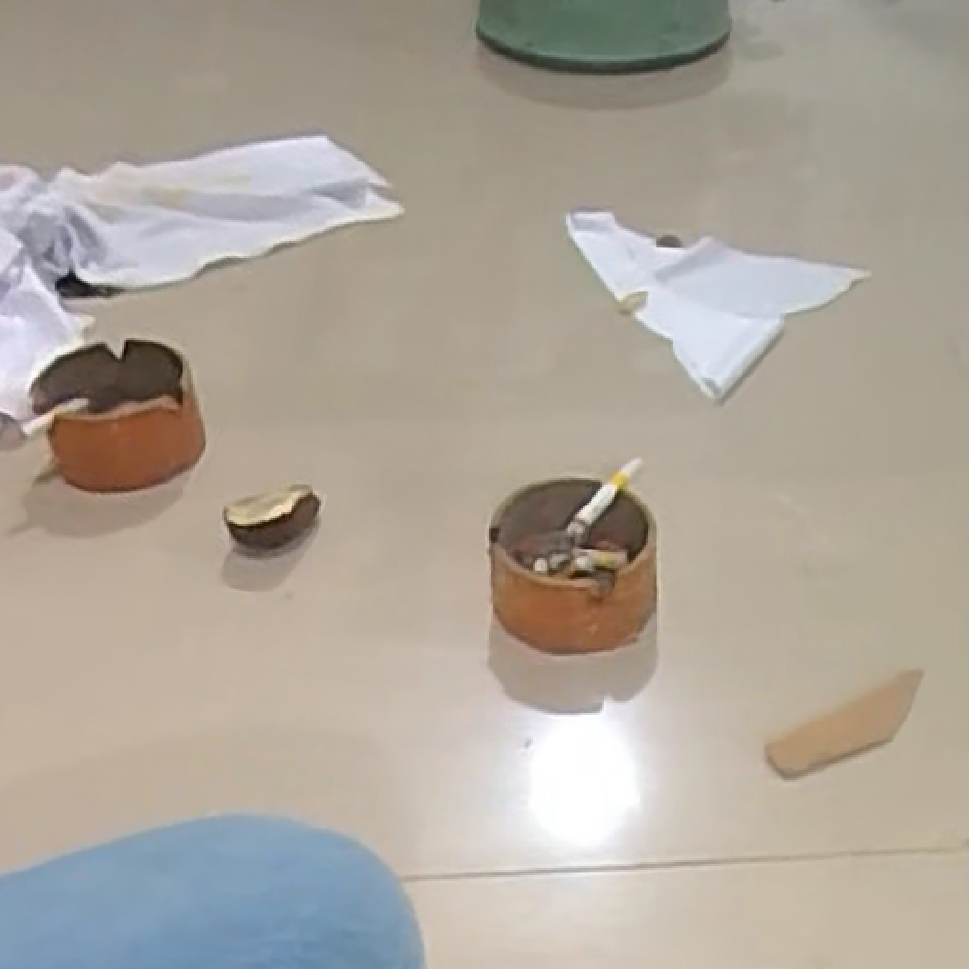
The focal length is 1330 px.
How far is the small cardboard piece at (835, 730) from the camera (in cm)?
61.3
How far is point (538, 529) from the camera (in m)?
0.65
